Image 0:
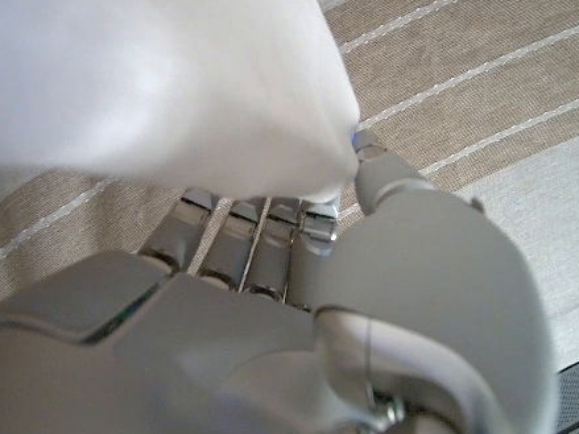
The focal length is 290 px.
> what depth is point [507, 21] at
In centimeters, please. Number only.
46.5
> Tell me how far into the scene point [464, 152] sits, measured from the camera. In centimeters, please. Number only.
49.5
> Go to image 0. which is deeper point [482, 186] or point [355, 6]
point [482, 186]
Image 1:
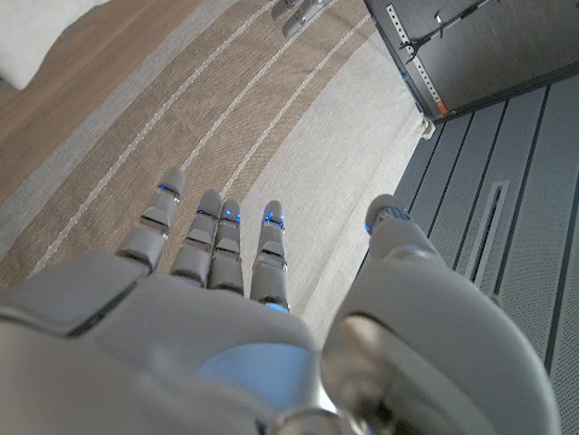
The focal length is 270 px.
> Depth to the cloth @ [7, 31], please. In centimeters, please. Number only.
21.9
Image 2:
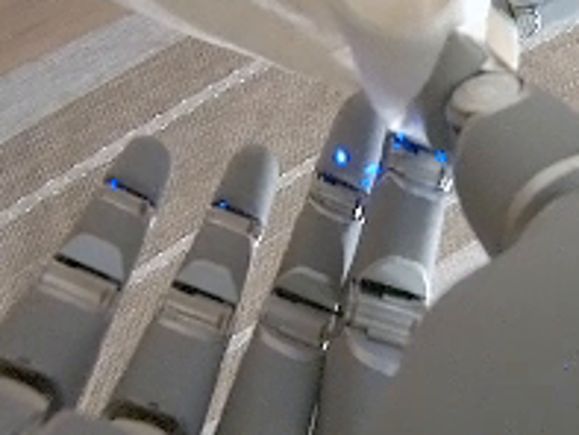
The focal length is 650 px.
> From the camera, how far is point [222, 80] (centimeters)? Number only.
69.2
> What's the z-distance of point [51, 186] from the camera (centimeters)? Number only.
64.9
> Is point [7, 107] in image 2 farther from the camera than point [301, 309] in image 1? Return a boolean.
false
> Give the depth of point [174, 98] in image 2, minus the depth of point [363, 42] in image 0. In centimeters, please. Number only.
23.3
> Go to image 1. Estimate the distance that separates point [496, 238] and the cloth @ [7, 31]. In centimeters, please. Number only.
179.6
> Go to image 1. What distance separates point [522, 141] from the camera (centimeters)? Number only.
171.2
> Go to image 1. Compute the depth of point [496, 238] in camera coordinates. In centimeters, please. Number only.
145.4
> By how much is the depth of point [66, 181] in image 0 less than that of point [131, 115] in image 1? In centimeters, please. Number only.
12.0
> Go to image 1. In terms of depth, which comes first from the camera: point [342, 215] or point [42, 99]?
point [42, 99]
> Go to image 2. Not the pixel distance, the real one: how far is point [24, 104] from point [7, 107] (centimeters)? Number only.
1.6
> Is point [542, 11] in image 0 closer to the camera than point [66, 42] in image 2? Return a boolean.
true
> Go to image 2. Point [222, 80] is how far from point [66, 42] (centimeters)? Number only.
14.8
